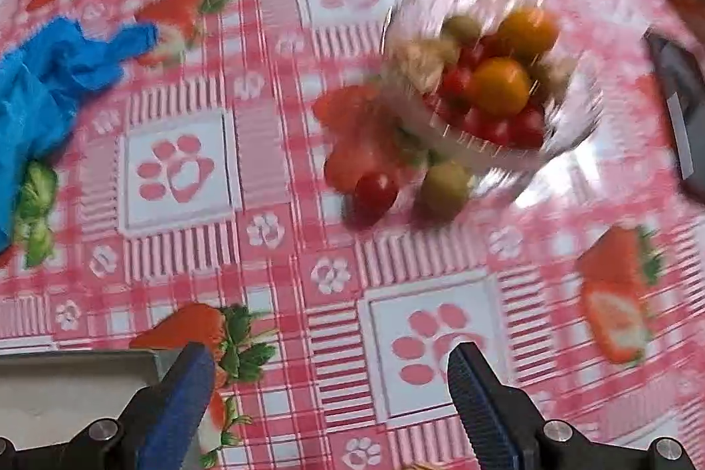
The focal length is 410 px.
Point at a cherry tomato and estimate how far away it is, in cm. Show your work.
Pixel: (377, 190)
Endpoints: (354, 187), (392, 205)
Size in pixels = √((392 − 354)² + (205 − 187)²) = 42 px
Real size ≈ 2.1 cm
Distance = focal length × real size / size in pixels = 410 × 2.1 / 42 = 20.5 cm
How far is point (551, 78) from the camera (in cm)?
19.6
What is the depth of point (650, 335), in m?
0.198
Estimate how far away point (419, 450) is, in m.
0.188
